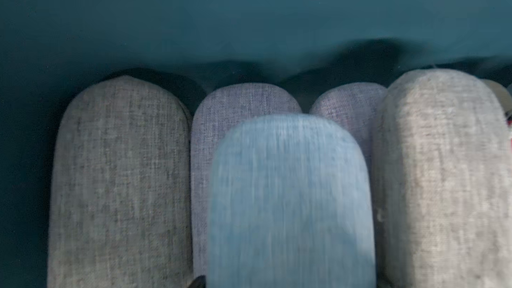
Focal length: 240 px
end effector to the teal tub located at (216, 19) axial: 4 centimeters
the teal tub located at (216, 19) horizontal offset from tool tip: left 3 centimeters
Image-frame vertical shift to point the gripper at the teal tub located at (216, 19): up
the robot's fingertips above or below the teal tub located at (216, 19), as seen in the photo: below
